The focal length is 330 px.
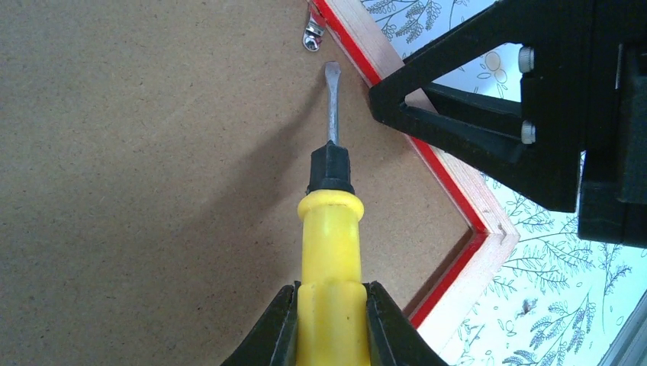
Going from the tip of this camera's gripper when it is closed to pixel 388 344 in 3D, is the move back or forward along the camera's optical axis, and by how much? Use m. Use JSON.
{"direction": "back", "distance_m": 0.036}

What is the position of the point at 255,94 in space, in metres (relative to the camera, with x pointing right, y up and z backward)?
(-0.026, 0.033, -0.123)

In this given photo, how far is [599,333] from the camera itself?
0.662ft

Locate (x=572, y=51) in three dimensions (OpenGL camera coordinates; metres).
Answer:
(0.057, 0.030, -0.076)

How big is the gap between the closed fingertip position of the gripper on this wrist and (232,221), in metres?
0.045

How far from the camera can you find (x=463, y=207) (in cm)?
15.6

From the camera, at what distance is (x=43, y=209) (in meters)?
0.095

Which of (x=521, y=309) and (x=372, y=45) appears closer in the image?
(x=372, y=45)

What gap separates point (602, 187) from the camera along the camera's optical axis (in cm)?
8.2

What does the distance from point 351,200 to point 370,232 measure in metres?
0.049

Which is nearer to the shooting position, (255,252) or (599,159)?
(599,159)

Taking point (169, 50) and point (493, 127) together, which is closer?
point (169, 50)

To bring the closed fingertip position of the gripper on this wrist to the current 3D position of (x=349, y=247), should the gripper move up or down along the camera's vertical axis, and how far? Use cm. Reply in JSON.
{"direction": "up", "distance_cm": 1.7}

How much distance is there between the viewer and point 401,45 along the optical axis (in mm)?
167

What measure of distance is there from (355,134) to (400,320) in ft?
0.283

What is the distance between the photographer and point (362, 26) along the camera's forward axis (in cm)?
13.6

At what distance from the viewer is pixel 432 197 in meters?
0.152

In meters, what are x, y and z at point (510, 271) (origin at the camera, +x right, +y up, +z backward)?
(0.101, -0.049, -0.179)

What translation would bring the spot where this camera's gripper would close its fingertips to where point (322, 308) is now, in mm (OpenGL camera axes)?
(-2, 6, 22)

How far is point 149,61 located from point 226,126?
33 millimetres

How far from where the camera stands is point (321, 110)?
0.133 meters

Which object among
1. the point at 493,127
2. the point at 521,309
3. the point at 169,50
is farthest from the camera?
the point at 521,309

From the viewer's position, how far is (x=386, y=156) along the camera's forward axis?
0.144 meters

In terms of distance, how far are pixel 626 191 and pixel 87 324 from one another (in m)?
0.149

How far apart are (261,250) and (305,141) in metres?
0.044

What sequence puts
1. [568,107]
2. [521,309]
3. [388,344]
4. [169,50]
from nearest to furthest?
1. [388,344]
2. [568,107]
3. [169,50]
4. [521,309]

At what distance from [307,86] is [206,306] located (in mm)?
89
